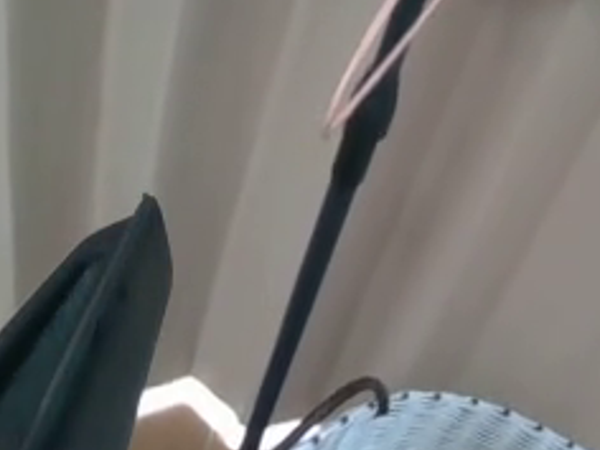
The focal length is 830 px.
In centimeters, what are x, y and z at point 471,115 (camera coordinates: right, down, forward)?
(19.0, -11.9, 90.2)

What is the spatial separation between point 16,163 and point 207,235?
0.780 feet

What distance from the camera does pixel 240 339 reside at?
1205mm

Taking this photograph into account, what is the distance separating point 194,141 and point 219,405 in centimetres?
46.4

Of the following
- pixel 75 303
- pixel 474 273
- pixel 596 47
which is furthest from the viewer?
pixel 474 273

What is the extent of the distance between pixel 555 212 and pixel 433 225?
5.87 inches

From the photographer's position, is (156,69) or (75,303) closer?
(75,303)

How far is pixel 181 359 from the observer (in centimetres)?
125.8

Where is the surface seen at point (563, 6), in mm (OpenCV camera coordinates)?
(261, -217, 806)

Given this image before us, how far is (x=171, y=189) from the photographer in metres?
1.035

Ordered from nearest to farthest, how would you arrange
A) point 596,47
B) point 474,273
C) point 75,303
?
point 75,303, point 596,47, point 474,273

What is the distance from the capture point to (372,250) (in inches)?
41.40

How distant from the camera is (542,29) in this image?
2.702ft

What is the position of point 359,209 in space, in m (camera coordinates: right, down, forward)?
(0.075, -0.017, 1.010)

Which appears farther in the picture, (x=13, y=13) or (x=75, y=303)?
(x=13, y=13)

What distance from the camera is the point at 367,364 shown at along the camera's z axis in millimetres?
1199

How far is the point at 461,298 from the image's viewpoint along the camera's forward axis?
1090 mm

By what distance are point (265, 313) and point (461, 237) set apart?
303 mm

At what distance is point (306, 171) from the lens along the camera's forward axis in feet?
3.205

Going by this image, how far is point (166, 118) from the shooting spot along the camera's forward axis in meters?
0.971

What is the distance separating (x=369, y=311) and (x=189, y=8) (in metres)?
0.466

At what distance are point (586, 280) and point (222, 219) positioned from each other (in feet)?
1.550
